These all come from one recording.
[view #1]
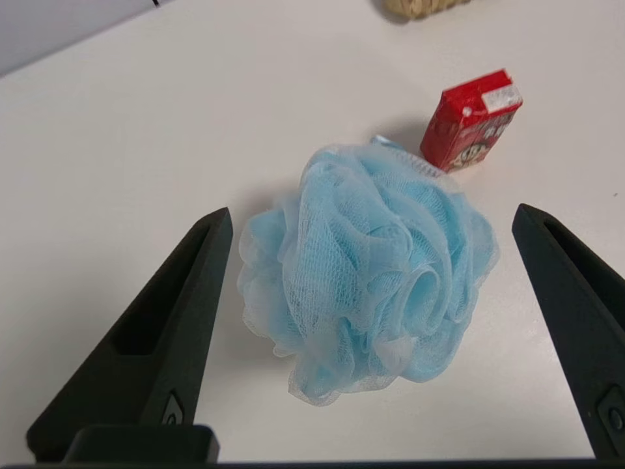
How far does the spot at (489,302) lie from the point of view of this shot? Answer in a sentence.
The spot at (489,302) has a depth from the camera of 335 millimeters.
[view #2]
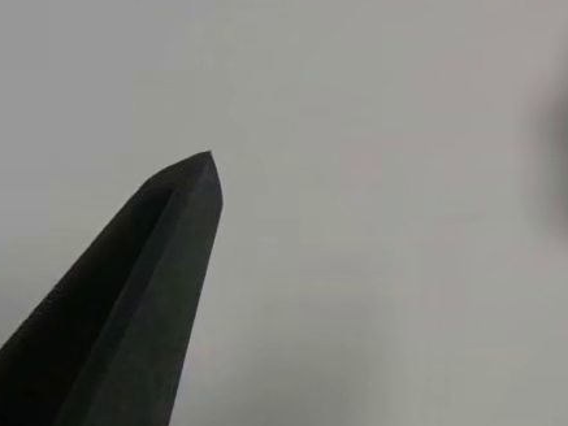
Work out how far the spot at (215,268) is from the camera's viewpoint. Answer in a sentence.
The depth of the spot at (215,268) is 370 millimeters.
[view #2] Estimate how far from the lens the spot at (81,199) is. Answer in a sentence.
The estimated depth of the spot at (81,199) from the camera is 400 millimeters.
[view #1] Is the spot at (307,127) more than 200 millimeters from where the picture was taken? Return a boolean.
True
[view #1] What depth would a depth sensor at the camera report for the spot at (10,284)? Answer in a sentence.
The camera is separated from the spot at (10,284) by 372 millimeters.
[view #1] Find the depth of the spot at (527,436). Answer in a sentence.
The z-distance from the camera to the spot at (527,436) is 306 millimeters.
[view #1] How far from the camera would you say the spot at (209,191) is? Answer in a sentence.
From the lens, the spot at (209,191) is about 383 millimeters away.
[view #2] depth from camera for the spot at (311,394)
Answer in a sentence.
The distance from the camera to the spot at (311,394) comes out to 333 millimeters.
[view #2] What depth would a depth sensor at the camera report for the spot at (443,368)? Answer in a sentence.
In camera coordinates, the spot at (443,368) has a depth of 327 millimeters.
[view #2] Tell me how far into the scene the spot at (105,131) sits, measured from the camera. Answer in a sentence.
The spot at (105,131) sits 418 millimeters from the camera.
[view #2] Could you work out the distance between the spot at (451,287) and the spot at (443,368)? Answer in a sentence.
The segment joining the spot at (451,287) and the spot at (443,368) has a length of 35 millimeters.
